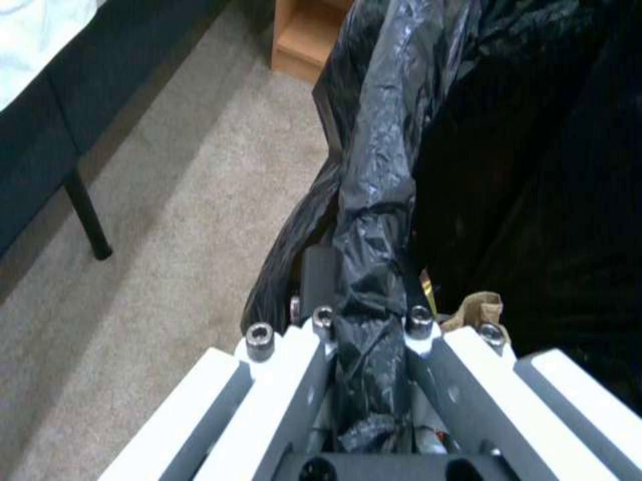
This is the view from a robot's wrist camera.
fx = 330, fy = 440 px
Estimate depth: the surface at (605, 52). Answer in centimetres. approx. 17.3 centimetres
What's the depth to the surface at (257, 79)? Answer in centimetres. approx. 94.5 centimetres
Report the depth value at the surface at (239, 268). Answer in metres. approx. 0.652 metres
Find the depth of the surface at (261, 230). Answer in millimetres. approx. 707 millimetres
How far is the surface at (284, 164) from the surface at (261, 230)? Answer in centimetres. approx. 17.0 centimetres
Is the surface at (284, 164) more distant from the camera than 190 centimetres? no
